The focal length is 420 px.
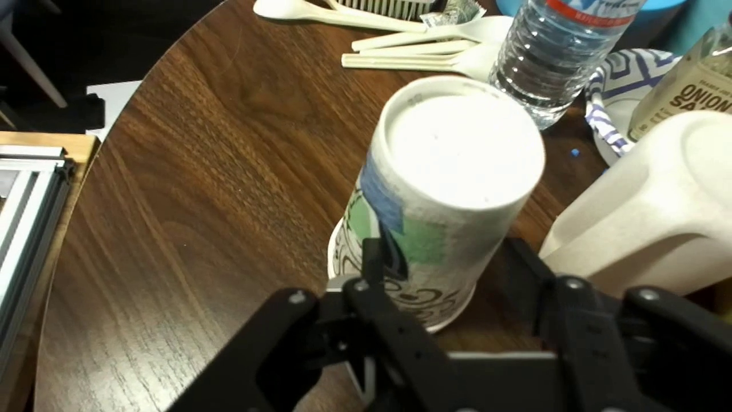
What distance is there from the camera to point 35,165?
48.5cm

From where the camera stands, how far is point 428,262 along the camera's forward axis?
15.2cm

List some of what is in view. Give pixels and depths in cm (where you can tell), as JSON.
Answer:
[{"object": "cream handled mug", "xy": [645, 212], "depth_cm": 18.3}, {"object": "round wooden table", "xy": [229, 199], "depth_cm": 26.0}, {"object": "water bottle", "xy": [549, 63]}, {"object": "white paper cup", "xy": [440, 229], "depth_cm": 13.6}]

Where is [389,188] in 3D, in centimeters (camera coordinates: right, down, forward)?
(0.7, -0.7, 13.6)

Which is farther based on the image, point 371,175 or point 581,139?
point 581,139

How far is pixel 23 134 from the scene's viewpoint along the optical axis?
1.771ft

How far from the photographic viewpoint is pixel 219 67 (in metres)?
0.31

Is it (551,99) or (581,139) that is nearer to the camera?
(551,99)

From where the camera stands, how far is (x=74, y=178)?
0.51m

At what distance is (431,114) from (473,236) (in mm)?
43

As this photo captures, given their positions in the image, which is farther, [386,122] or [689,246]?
[689,246]

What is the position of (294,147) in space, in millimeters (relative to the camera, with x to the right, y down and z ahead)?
(-50, -42, 284)

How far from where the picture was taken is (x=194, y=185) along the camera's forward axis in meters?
0.26

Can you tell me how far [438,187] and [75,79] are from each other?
1.81 metres

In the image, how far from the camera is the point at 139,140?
0.898 feet

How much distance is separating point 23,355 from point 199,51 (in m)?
0.35

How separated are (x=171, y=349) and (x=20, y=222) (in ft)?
1.18

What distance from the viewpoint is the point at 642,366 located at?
11.7cm
